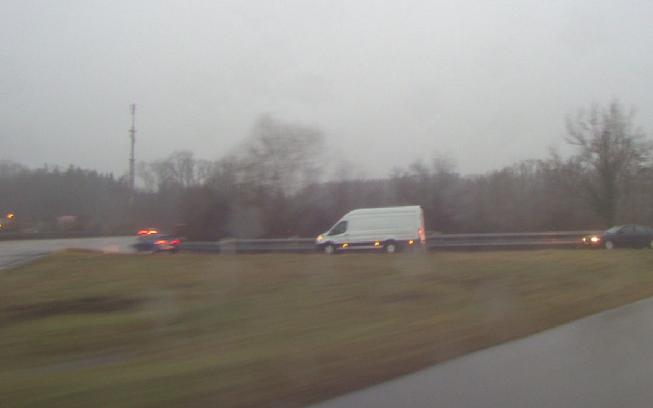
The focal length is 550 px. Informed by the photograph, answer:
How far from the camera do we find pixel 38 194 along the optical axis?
1431 inches

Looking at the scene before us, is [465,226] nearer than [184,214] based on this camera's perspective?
Yes

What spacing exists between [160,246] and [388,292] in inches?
1317

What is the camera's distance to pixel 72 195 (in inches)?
1465

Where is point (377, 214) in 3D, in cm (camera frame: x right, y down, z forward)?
(301, 61, 3220)

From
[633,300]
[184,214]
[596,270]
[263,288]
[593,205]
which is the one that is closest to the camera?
[633,300]

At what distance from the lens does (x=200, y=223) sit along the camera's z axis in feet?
175

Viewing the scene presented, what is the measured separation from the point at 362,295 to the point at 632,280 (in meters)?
6.63

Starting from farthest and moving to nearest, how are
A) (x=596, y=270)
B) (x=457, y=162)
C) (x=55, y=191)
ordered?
(x=457, y=162)
(x=55, y=191)
(x=596, y=270)

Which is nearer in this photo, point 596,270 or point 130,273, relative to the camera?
point 596,270

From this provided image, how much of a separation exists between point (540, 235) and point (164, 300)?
1257 inches

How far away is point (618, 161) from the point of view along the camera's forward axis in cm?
4242

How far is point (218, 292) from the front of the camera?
38.7ft

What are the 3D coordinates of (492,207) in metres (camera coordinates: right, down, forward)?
(12.34, 0.22, 40.43)

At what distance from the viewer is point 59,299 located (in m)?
12.1

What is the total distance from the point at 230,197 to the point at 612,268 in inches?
1521

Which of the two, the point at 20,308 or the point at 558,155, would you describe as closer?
the point at 20,308

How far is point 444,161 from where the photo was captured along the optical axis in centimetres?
4376

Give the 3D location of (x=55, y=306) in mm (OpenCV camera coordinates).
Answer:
(-5198, 1891, 10759)

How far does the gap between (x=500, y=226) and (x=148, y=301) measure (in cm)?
3078

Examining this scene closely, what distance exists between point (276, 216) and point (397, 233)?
15685 millimetres

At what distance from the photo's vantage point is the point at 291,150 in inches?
1686

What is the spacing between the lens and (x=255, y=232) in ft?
151
